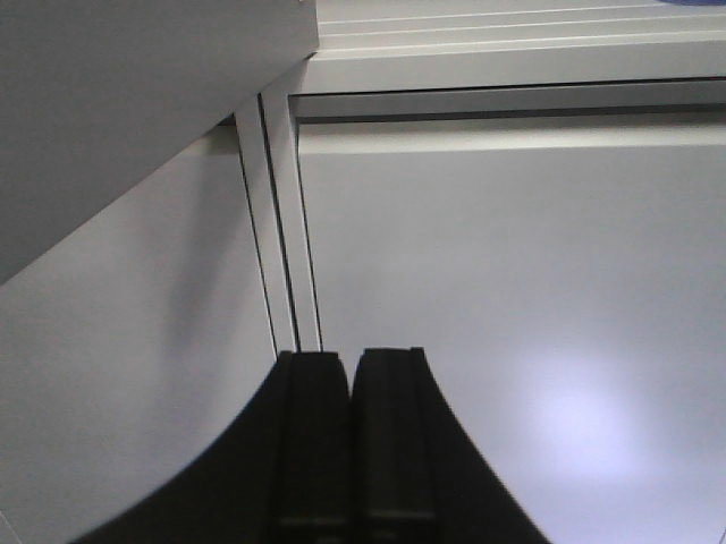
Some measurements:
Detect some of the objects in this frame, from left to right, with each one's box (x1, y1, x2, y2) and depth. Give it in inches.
1. gray metal cabinet: [0, 127, 276, 544], 21.7 in
2. gray metal cabinet: [0, 0, 318, 283], 7.6 in
3. gray metal cabinet: [299, 112, 726, 544], 17.7 in

